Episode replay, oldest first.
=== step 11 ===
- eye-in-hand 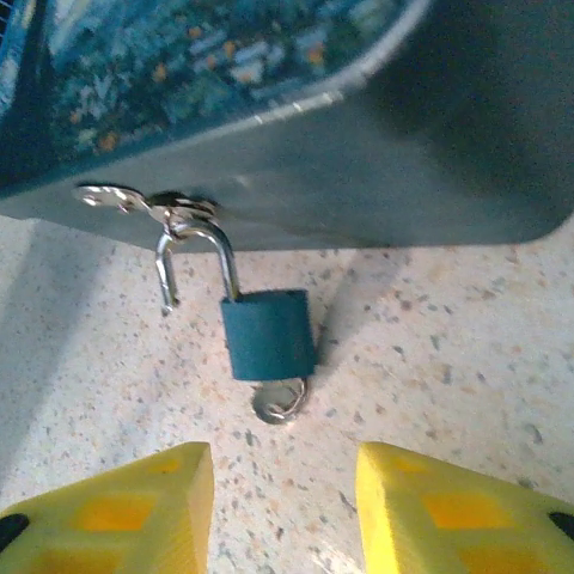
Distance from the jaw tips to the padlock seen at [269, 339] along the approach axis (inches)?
1.5 inches.
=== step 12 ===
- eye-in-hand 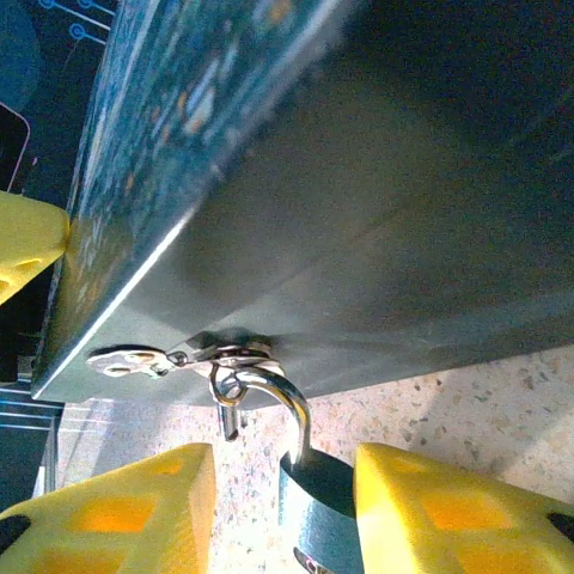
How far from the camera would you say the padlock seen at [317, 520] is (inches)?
3.8 inches.
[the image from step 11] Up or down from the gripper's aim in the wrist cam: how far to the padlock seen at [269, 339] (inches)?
Up: 0.2 inches.
